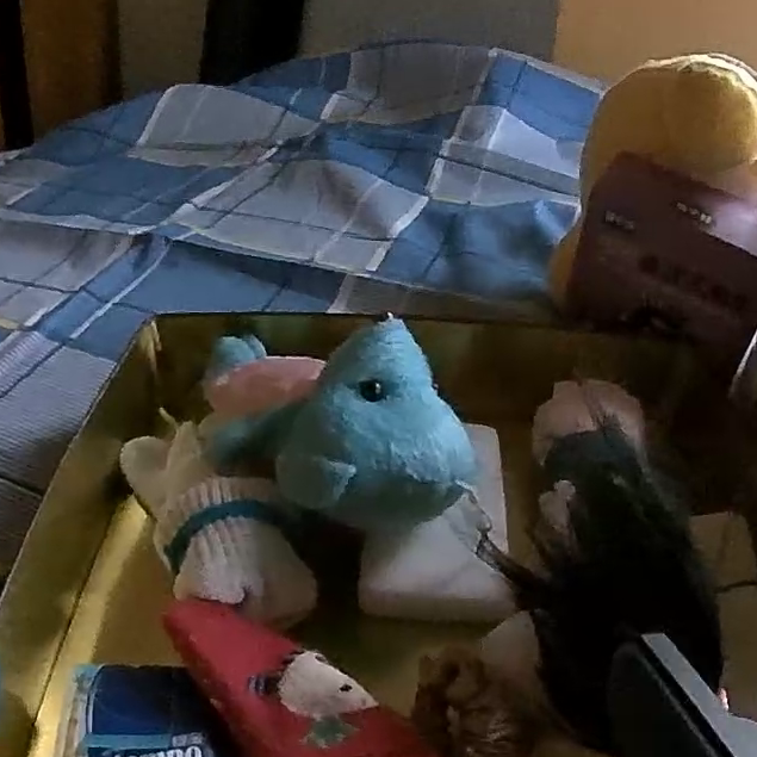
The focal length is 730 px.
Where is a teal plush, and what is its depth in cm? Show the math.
Location: (370, 434)
Edges: (310, 394), (392, 531)
Apparent span = √((392 - 310)² + (531 - 394)²) = 160 px
Physical span ≈ 5.5 cm
Distance = focal length × physical span / apparent span = 730 × 5.5 / 160 = 25.1 cm
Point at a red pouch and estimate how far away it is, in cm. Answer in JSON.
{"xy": [298, 713], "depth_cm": 20.4}
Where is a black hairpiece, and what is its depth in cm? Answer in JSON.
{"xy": [619, 552], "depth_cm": 18.9}
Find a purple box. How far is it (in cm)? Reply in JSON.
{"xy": [677, 256], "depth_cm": 31.4}
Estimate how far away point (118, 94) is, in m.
1.402
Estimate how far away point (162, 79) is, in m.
1.380
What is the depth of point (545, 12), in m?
0.861
